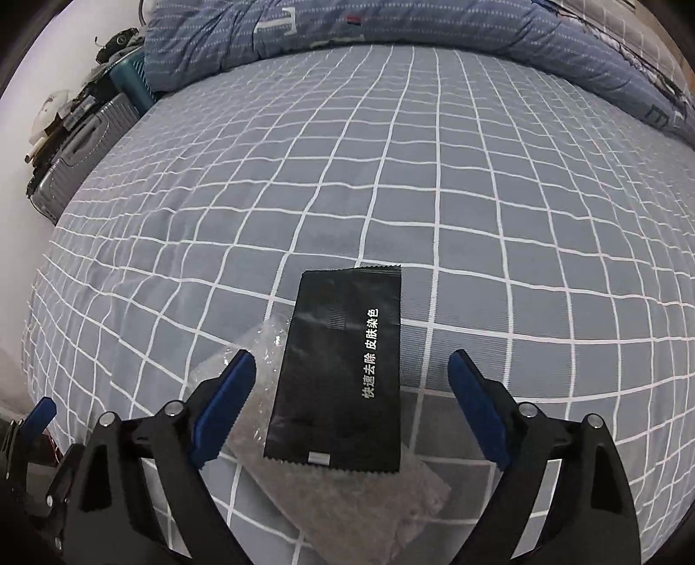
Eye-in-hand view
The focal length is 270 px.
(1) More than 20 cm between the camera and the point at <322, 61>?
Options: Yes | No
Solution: Yes
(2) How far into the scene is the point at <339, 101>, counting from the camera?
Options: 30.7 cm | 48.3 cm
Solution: 30.7 cm
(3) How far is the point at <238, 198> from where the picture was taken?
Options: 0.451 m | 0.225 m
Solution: 0.225 m
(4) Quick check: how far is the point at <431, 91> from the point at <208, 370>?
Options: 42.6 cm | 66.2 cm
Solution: 42.6 cm
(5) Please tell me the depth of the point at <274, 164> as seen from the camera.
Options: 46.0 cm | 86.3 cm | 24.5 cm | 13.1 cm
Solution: 24.5 cm
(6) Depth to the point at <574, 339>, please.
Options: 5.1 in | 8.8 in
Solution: 5.1 in
